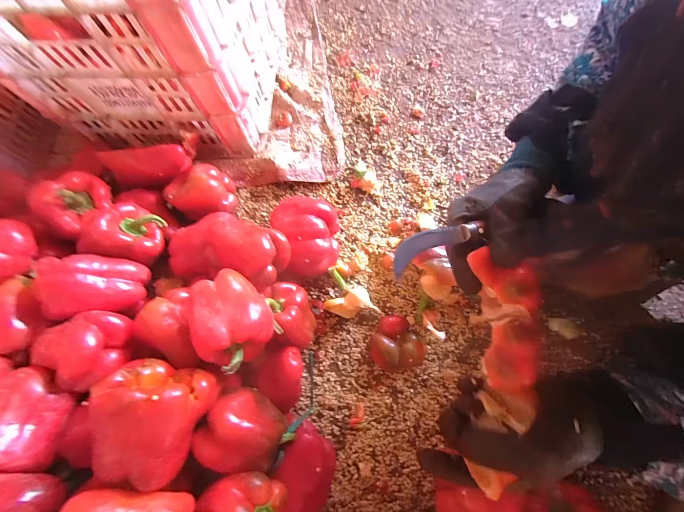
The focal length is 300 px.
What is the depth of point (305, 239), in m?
0.429
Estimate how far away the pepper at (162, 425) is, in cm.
28.1
